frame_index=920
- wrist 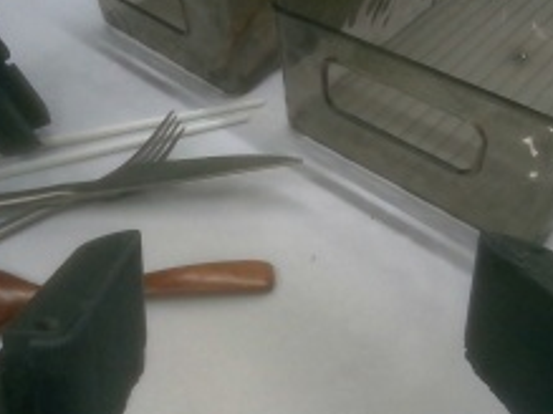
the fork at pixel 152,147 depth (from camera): 30.6 cm
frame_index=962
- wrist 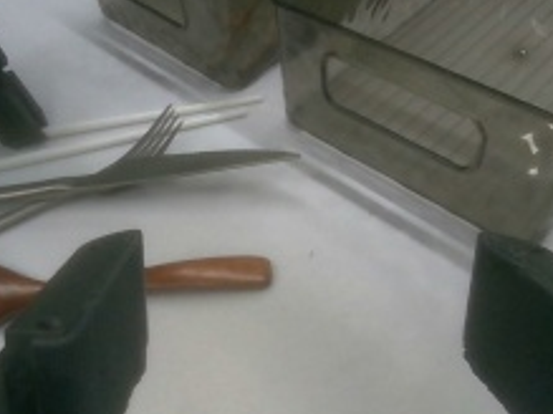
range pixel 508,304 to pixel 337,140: 21.2 cm
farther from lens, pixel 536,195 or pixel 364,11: Pixel 364,11
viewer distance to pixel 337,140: 29.4 cm
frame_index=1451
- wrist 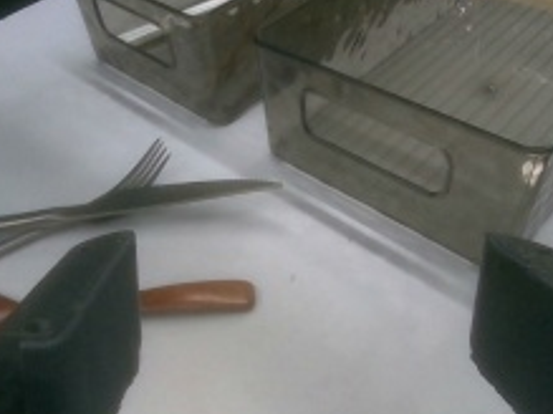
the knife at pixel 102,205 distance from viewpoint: 29.8 cm
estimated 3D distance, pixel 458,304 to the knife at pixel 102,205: 19.0 cm
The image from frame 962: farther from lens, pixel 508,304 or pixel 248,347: Pixel 248,347
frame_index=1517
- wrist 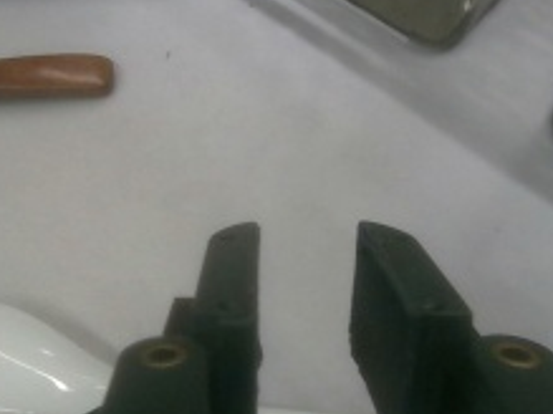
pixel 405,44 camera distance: 19.9 cm
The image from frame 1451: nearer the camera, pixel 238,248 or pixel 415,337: Pixel 415,337
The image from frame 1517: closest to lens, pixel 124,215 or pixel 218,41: Pixel 124,215
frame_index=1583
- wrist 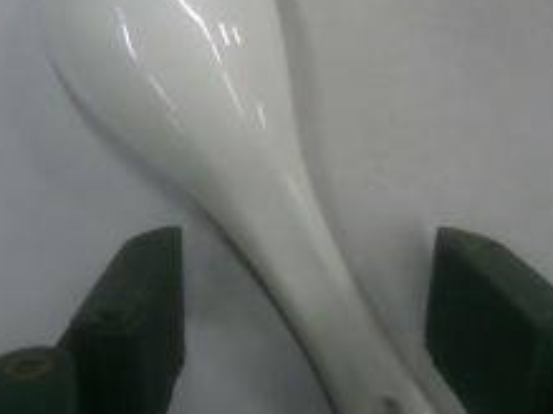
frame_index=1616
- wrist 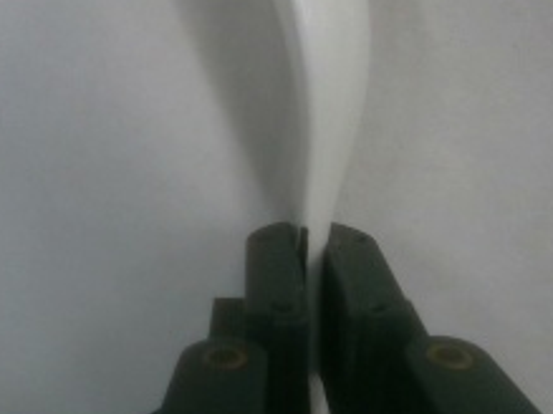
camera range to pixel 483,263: 11.7 cm
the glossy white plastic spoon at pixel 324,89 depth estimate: 9.0 cm
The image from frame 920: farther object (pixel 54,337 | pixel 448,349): Pixel 448,349
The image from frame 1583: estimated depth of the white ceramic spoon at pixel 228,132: 10.6 cm
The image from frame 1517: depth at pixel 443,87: 19.0 cm
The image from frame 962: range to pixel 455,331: 22.8 cm
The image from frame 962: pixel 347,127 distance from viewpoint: 28.1 cm
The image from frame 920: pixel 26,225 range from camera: 29.1 cm
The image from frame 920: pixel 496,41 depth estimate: 34.9 cm
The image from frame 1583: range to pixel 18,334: 11.4 cm
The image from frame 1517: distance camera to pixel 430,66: 19.5 cm
